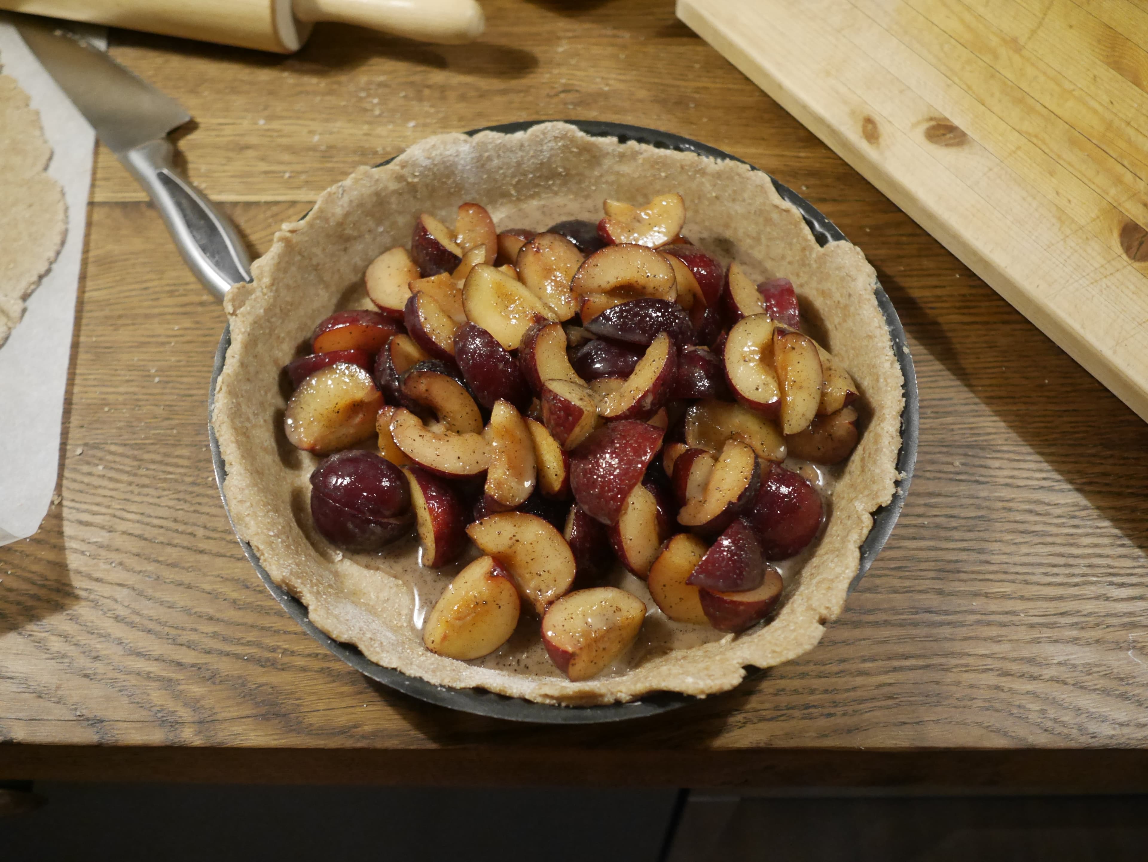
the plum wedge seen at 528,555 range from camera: 39.1 cm.
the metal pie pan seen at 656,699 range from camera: 36.0 cm.
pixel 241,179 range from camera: 56.0 cm.
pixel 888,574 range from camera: 45.6 cm.
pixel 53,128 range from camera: 58.1 cm.
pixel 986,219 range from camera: 50.8 cm.
